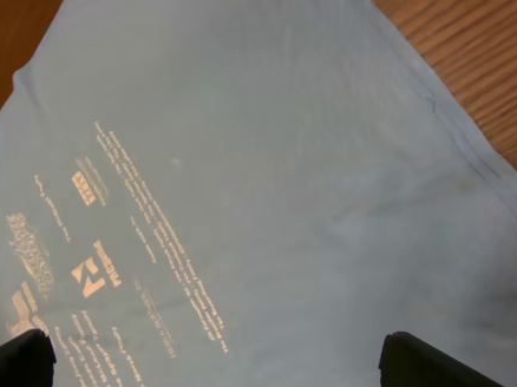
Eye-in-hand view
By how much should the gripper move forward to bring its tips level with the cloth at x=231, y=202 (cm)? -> 23.7
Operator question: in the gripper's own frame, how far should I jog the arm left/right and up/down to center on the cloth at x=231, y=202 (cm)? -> right by 1.2, down by 6.1
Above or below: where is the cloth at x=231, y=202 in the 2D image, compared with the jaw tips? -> above
